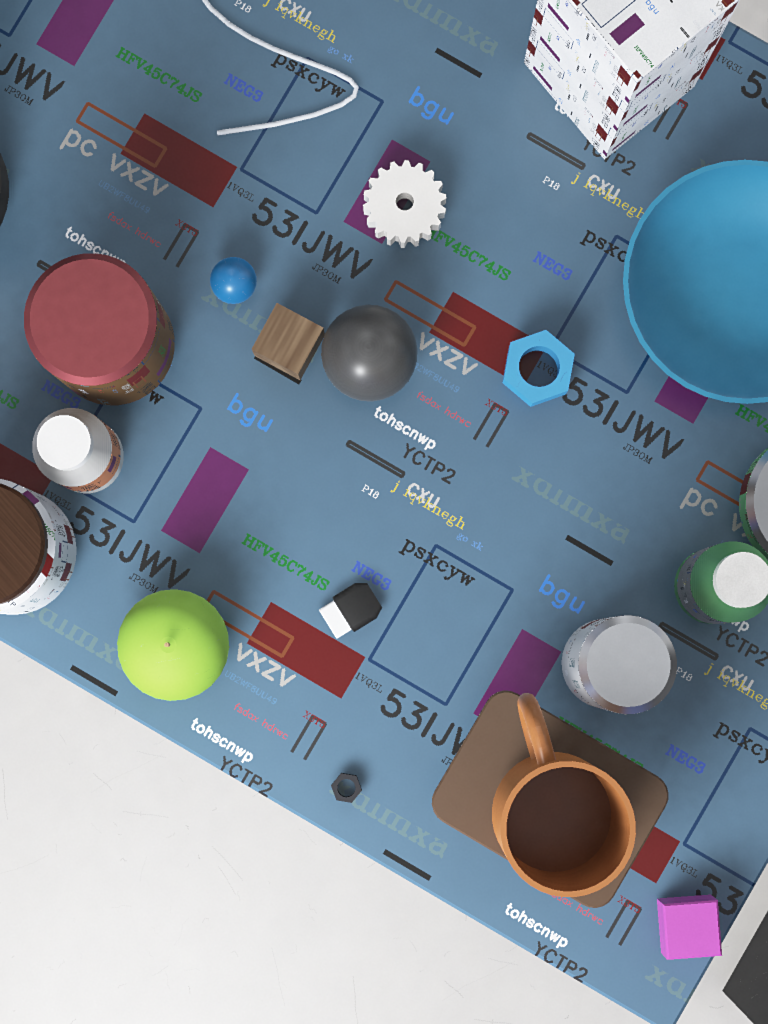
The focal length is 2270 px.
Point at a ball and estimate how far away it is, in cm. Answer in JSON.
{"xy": [369, 353], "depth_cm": 130.4}
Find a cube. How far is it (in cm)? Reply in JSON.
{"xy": [689, 927], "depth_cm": 130.7}
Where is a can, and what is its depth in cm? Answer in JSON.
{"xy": [99, 329], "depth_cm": 125.1}
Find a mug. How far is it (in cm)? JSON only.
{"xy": [561, 816], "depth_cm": 126.7}
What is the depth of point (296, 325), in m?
1.330
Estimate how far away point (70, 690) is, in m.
2.203
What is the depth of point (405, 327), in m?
1.319
